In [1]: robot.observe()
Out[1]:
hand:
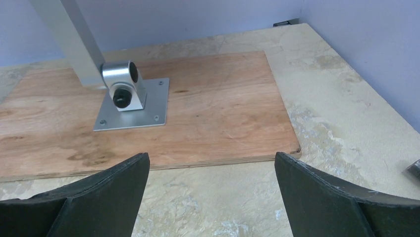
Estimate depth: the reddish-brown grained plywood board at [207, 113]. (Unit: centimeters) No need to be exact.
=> 30
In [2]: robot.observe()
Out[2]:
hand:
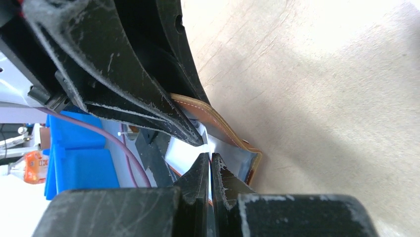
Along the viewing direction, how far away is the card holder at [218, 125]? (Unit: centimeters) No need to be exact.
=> 14
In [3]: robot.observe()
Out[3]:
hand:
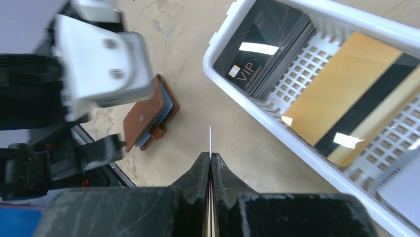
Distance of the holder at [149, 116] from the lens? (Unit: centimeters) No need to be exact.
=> 30
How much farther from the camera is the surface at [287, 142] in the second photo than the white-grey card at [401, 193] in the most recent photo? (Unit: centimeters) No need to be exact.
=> 6
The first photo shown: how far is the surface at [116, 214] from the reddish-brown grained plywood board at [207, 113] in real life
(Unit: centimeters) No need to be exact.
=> 22
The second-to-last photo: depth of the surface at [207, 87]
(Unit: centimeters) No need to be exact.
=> 27
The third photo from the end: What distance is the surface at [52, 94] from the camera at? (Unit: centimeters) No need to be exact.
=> 35
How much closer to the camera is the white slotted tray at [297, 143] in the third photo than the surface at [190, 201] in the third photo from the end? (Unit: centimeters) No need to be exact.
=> 7
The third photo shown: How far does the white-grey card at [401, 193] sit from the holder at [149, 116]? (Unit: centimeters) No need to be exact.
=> 27
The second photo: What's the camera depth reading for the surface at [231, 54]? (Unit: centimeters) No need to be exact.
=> 24
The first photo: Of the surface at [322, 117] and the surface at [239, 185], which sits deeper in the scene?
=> surface at [322, 117]
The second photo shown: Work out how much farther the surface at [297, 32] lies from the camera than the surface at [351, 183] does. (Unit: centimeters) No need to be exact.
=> 3
